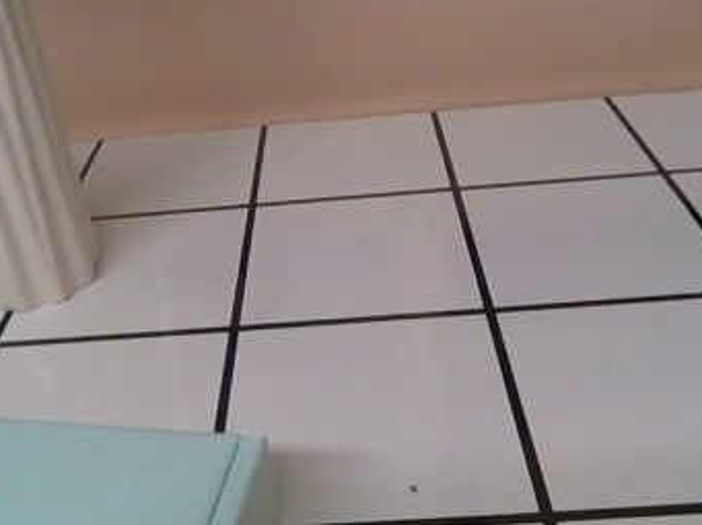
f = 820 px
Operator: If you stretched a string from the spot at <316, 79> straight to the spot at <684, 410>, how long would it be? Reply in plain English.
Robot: In the real scene, the spot at <316, 79> and the spot at <684, 410> are separated by 32.0cm, point to point.
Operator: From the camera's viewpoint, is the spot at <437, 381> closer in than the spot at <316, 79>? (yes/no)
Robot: Yes
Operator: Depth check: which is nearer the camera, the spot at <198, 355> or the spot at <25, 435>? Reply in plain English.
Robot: Measured from the camera, the closer of the spot at <198, 355> and the spot at <25, 435> is the spot at <25, 435>.
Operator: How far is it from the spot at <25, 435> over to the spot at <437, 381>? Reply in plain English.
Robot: Going straight from the spot at <25, 435> to the spot at <437, 381> covers 13.8cm.
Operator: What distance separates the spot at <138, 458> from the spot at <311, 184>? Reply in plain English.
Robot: The segment joining the spot at <138, 458> and the spot at <311, 184> has a length of 23.3cm.
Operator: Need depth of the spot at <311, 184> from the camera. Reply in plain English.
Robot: Relative to the camera, the spot at <311, 184> sits at a depth of 41.7cm.
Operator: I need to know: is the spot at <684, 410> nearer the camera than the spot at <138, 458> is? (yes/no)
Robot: No
